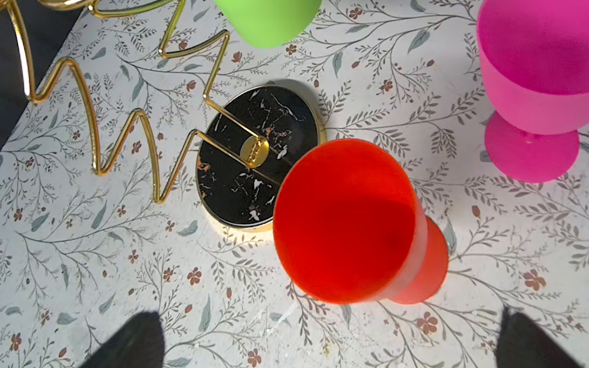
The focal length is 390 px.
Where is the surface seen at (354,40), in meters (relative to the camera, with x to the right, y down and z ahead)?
(0.071, -0.160, 0.441)

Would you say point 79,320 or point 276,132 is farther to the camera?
point 79,320

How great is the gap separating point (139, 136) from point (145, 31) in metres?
0.18

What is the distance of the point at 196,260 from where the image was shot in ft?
1.50

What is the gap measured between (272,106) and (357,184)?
0.659ft

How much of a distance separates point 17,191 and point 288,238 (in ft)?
1.83

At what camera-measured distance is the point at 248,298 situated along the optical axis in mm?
418

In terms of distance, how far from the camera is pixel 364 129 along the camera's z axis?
407mm

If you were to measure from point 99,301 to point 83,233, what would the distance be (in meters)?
0.09

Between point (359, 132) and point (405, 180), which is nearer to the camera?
point (405, 180)

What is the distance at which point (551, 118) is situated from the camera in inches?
8.23

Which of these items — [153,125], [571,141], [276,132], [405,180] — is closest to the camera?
[405,180]

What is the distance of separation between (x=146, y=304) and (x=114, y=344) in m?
0.41

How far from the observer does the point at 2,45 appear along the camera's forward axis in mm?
687

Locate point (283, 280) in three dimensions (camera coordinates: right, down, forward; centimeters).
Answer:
(-0.9, 8.4, 40.7)

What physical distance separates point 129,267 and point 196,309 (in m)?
0.11

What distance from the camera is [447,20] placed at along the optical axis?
0.39 m

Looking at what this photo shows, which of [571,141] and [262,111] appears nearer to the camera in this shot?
[571,141]

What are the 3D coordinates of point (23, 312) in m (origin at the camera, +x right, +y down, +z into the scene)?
(-0.329, 0.140, 0.551)

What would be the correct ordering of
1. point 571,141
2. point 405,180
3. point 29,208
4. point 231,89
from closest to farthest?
point 405,180
point 571,141
point 231,89
point 29,208

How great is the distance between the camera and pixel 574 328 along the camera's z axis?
292 mm

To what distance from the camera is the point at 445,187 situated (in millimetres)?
356

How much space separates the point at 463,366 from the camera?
321 mm
